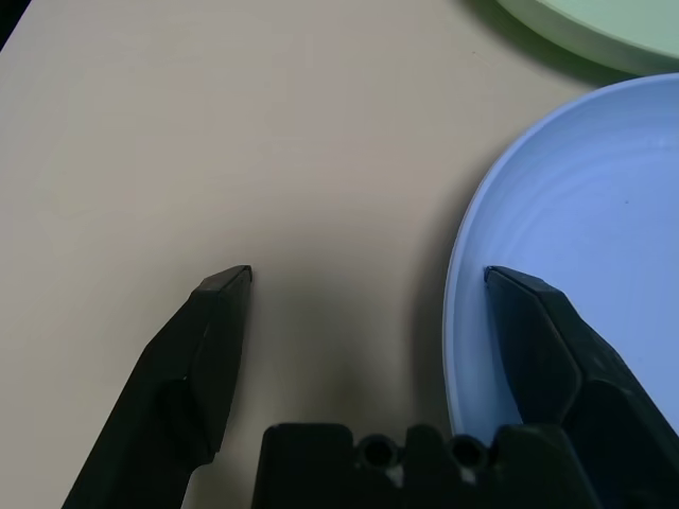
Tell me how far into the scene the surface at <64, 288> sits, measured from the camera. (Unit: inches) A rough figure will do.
5 inches
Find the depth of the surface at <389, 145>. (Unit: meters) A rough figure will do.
0.15 meters
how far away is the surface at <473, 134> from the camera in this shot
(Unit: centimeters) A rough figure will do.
16 centimeters
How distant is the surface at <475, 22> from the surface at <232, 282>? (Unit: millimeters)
154 millimeters
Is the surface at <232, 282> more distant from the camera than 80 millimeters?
Yes
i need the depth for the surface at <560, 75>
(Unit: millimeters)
168 millimeters
